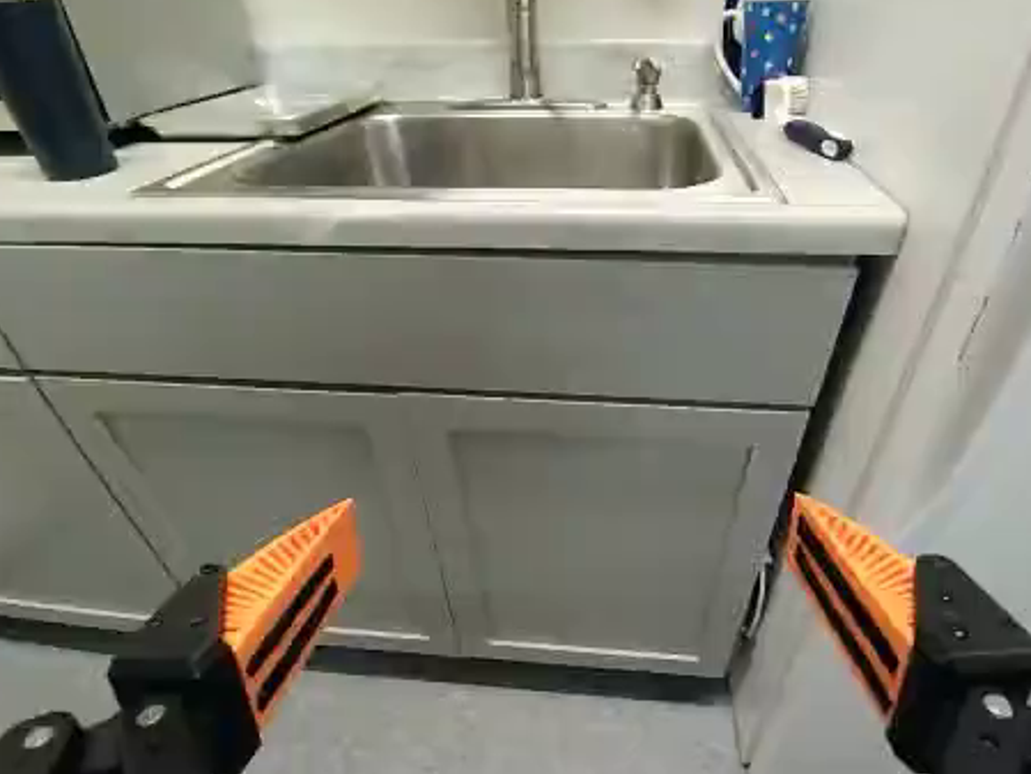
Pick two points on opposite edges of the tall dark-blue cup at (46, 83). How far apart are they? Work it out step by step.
Physical span: about 8.2 cm
Edges: (5, 104), (83, 65)
Span in the image = sqrt((83 - 5)^2 + (104 - 65)^2) = 87 px
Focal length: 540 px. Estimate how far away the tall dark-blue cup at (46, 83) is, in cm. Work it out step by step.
Distance from the camera = focal length * physical span / span in the image = 540 * 8.2 / 87 = 50.9 cm
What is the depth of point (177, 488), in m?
0.741
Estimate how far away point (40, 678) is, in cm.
94.9
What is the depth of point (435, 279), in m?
0.515
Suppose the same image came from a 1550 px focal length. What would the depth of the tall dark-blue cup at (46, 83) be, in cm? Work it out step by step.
Distance from the camera = focal length * physical span / span in the image = 1550 * 8.2 / 87 = 146.1 cm
